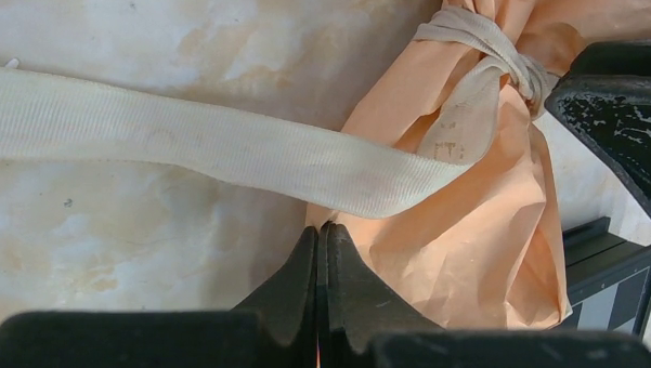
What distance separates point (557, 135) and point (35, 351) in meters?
0.270

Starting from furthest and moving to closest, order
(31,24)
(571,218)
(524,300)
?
(571,218)
(524,300)
(31,24)

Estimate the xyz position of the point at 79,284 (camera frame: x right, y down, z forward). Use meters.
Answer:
(-0.075, 0.031, 0.143)

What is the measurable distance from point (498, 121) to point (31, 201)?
0.141 meters

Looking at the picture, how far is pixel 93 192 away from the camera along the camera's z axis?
0.137 m

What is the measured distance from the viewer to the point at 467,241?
0.156 meters

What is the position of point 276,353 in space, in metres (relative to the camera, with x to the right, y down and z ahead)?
(-0.005, 0.016, 0.044)

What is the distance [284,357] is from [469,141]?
0.110 meters

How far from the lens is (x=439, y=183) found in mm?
137

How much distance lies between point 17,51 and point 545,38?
0.507ft

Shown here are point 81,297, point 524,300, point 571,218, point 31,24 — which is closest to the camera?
point 31,24

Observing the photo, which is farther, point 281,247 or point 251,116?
point 281,247

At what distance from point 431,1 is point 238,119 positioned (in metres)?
0.097

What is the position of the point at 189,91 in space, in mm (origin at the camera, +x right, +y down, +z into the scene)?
(-42, -29, 143)

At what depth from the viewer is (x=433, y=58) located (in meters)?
0.145

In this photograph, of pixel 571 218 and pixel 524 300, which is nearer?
pixel 524 300

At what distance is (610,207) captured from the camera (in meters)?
0.314

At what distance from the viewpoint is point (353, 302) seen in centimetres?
8.6

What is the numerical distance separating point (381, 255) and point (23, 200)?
0.357ft

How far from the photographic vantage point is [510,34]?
14.8 cm

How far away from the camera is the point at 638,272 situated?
0.274m

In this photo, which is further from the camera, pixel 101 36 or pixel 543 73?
pixel 543 73

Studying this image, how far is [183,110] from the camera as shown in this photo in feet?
0.444
